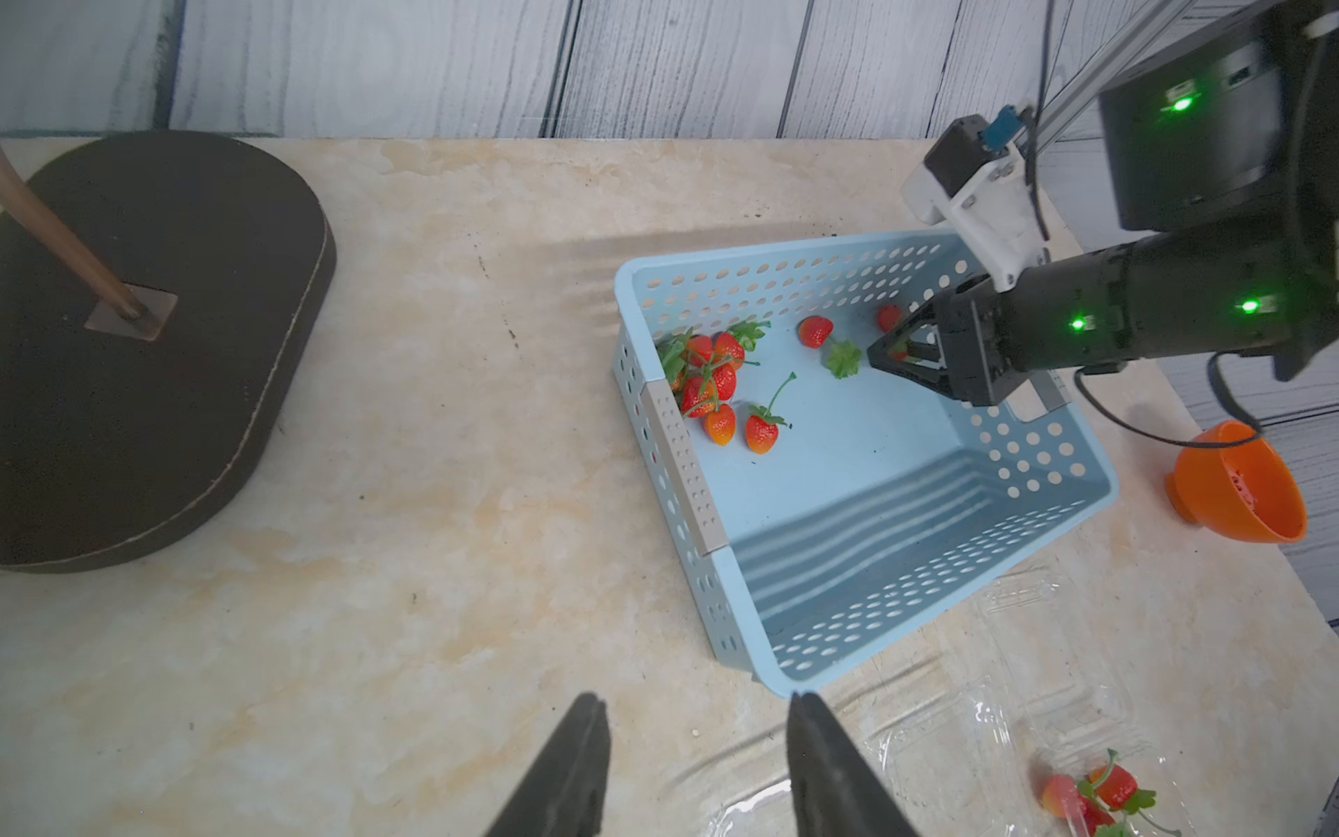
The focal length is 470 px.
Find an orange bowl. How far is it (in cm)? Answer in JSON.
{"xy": [1234, 492], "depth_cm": 40.3}
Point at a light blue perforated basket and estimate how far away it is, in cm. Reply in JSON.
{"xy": [834, 538], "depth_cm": 31.2}
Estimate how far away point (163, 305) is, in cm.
21.4
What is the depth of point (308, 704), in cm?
20.1
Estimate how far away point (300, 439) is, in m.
0.23
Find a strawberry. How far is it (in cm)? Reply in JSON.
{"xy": [816, 326], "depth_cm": 35.4}
